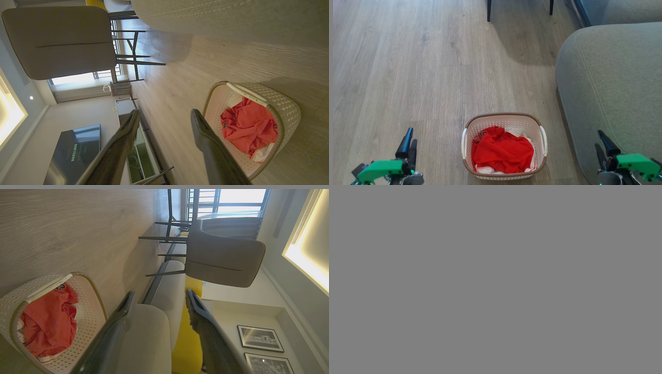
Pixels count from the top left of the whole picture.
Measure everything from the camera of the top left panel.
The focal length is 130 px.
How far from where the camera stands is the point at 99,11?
780 millimetres

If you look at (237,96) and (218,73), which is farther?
(218,73)

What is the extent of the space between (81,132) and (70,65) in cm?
190.4

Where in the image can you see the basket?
[285,107]

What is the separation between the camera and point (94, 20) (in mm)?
773

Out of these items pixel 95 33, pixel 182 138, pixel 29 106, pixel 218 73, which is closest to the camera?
pixel 218 73

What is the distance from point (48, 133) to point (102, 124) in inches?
40.27

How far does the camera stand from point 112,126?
236.7 cm

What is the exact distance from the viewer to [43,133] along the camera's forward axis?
231.0 cm

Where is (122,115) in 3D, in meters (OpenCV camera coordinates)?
(-0.772, 0.447, 2.327)

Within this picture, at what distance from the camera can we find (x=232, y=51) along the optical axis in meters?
0.470

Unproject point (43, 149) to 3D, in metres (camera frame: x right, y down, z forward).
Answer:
(-2.004, 0.982, 2.020)

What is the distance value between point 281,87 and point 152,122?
5.675 ft

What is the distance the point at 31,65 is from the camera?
2.263 ft

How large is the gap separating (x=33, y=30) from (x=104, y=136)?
1.951 meters

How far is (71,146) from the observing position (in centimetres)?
199.2

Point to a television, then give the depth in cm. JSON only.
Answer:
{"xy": [74, 151], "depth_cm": 189.9}

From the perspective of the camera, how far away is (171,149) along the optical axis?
134.2 cm

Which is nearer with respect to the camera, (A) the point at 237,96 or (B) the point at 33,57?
(A) the point at 237,96
